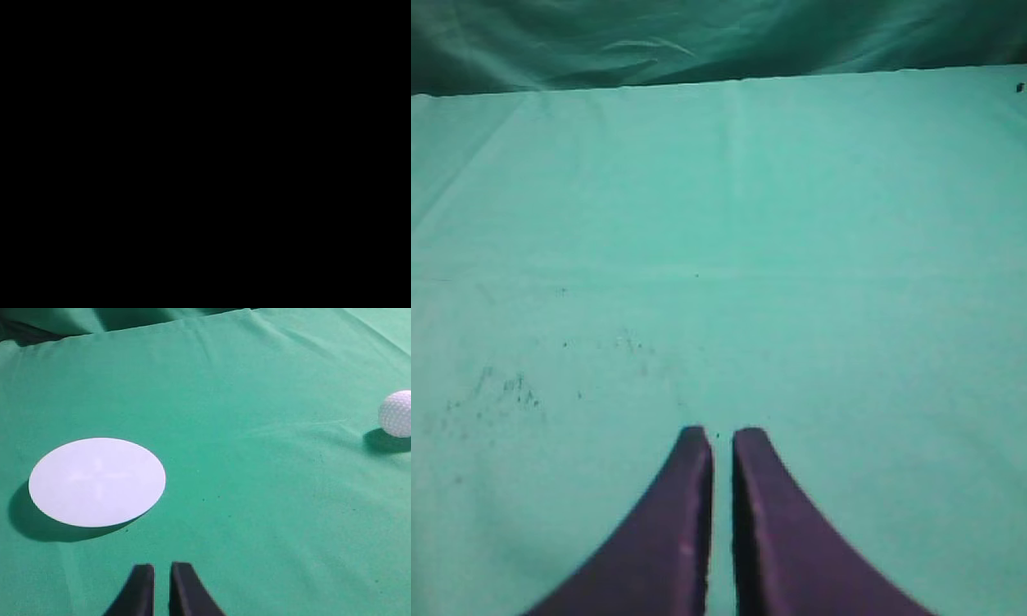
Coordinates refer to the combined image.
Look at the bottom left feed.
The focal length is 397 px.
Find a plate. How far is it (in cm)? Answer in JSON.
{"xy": [97, 481], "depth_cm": 34.6}
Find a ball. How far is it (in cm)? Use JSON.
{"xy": [398, 412], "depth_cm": 33.1}
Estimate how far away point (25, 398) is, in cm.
50.9
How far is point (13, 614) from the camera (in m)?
0.263
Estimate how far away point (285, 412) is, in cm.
41.0
